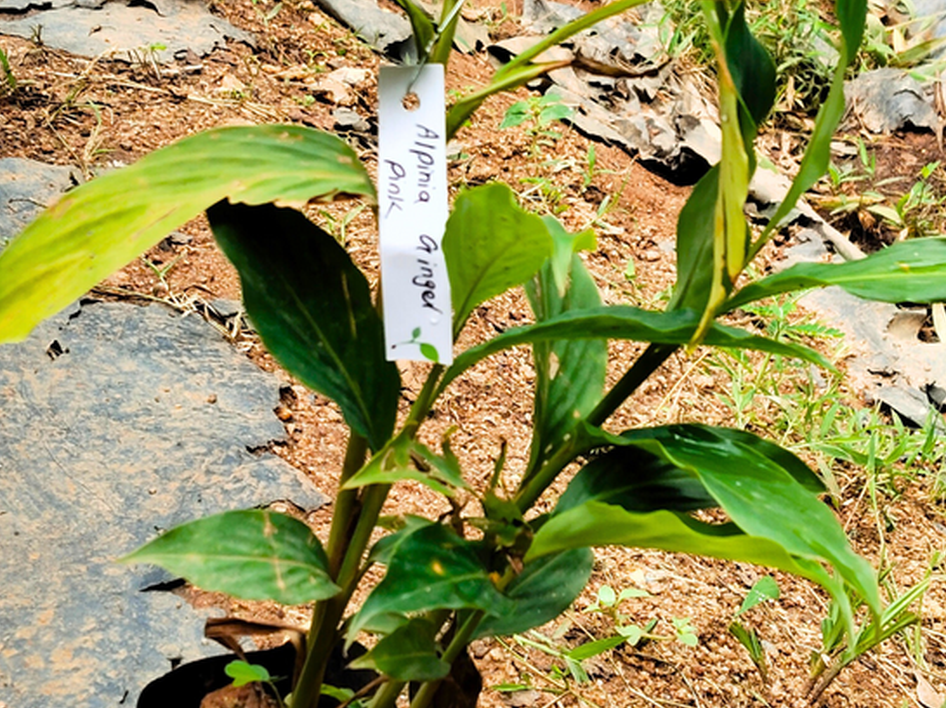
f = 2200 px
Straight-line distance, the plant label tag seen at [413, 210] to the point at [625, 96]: 1.1 m.
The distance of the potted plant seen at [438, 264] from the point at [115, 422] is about 0.6 m.
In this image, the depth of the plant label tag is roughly 0.9 m.
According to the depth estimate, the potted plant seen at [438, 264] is 0.9 m from the camera.
